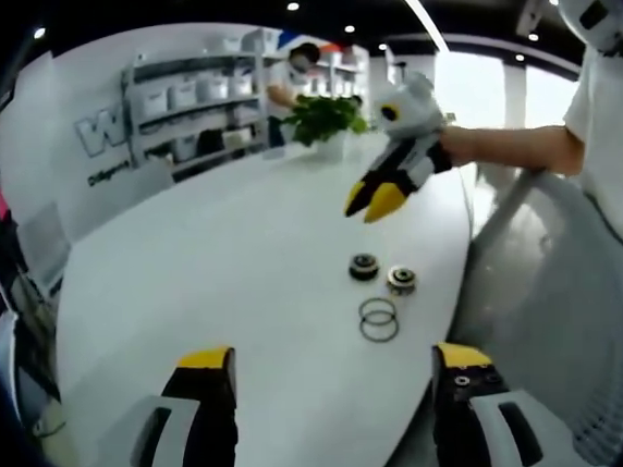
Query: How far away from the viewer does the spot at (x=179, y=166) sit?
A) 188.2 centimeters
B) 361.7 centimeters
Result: A)
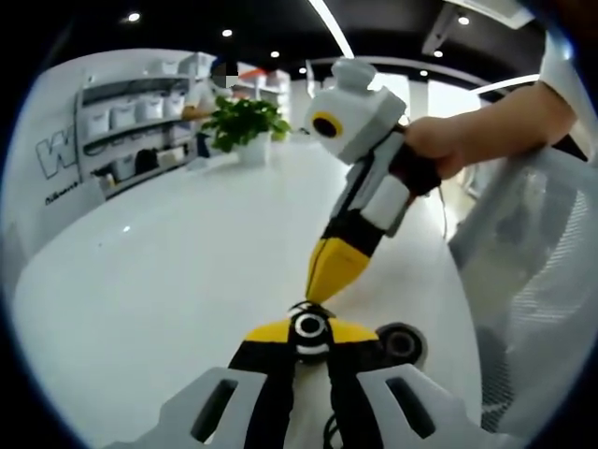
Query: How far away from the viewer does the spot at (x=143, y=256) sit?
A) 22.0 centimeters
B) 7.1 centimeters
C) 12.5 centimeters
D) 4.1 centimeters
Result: A)
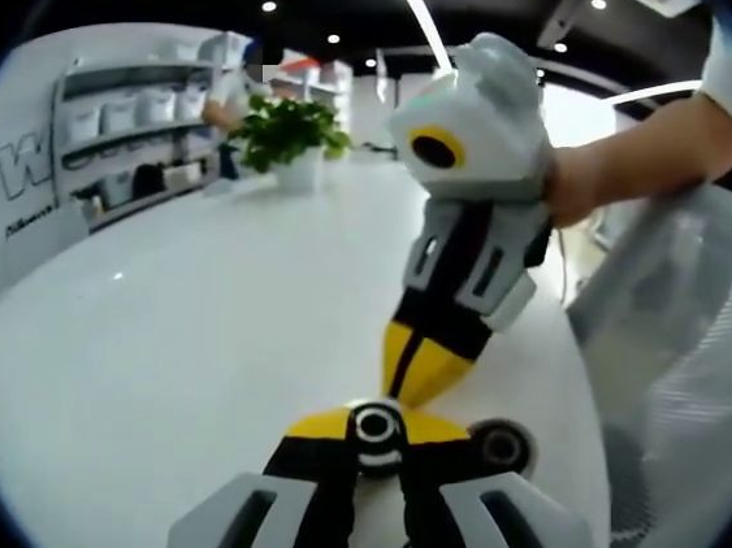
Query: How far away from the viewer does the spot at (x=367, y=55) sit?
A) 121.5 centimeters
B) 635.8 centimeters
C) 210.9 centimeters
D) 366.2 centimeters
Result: D)
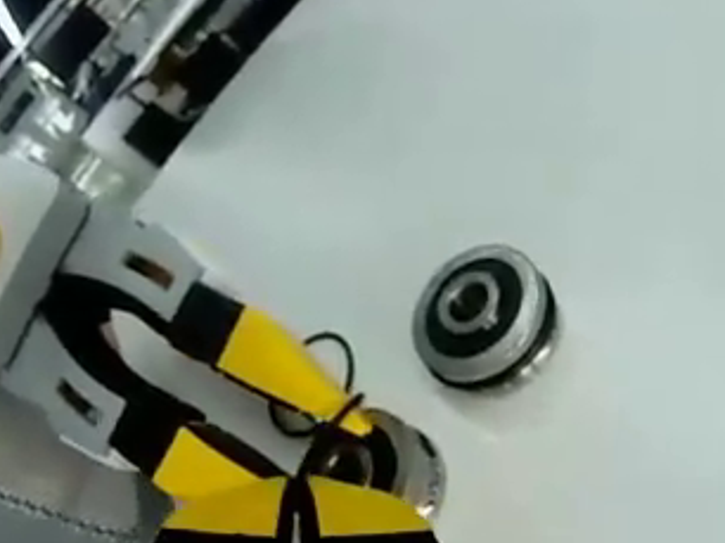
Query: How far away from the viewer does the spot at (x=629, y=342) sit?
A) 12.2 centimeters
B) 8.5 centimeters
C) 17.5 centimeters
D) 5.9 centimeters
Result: A)
